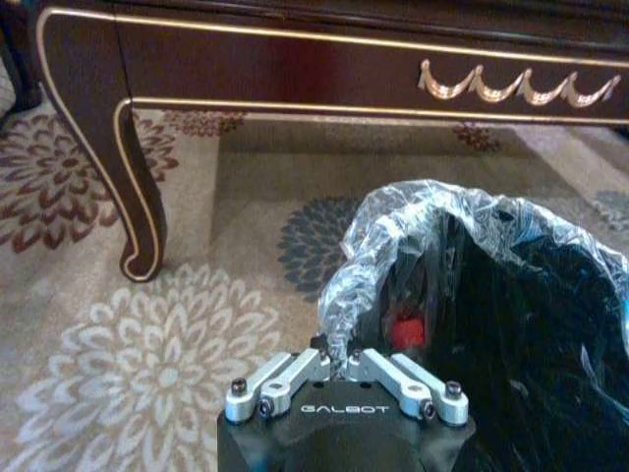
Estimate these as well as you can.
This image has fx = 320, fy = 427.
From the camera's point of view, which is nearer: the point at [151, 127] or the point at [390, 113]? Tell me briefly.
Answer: the point at [390, 113]
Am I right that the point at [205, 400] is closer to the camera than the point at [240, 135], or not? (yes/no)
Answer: Yes.
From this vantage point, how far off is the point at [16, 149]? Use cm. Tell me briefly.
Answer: Roughly 93.5 cm from the viewpoint.
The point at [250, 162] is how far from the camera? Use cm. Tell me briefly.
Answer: Estimated at 104.9 cm.
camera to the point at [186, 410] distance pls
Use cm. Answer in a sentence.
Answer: I'd say 54.9 cm.
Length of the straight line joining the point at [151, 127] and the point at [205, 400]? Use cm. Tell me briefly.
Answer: 82.7 cm
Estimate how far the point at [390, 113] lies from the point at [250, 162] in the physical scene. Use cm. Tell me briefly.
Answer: Roughly 56.4 cm.
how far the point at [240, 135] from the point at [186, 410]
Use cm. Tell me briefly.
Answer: Close to 78.1 cm.
